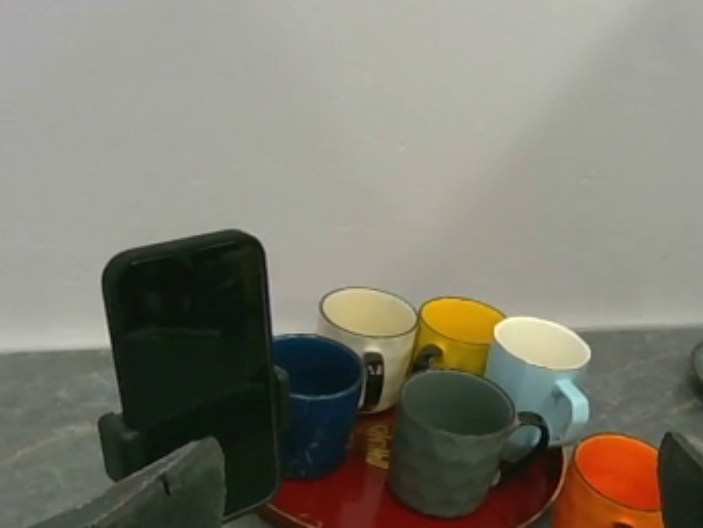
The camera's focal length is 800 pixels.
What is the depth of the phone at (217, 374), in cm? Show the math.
Actual size ≈ 7.3 cm
Opposite edges: (120, 390), (271, 366)
Size in the image = √((271 - 120)² + (390 - 366)²) = 153 px
Depth = focal length × actual size / size in the image = 800 × 7.3 / 153 = 38.2 cm
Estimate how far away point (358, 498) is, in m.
0.62
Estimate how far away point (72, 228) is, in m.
0.70
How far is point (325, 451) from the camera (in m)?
0.62
